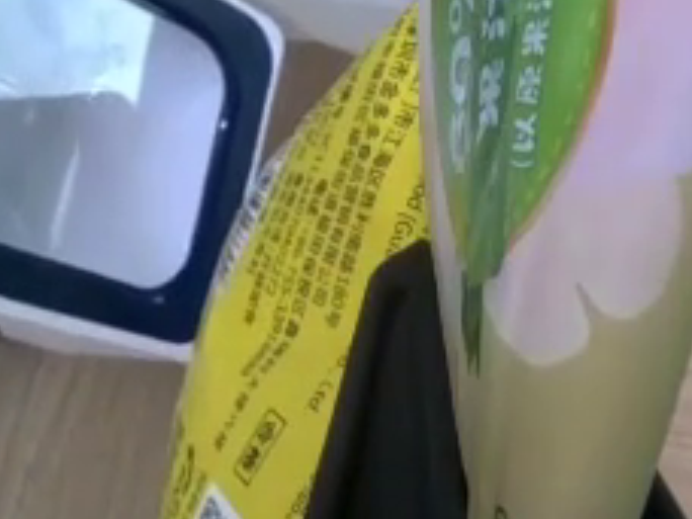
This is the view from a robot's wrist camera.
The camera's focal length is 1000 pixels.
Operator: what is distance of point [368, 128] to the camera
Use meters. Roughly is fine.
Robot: 0.13
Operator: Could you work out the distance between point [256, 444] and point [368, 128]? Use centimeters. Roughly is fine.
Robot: 4
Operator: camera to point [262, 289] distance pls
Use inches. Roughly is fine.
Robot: 6
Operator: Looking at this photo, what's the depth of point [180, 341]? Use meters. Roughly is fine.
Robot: 0.25
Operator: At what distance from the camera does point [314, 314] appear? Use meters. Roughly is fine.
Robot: 0.13
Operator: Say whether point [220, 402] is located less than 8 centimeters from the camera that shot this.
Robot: Nope
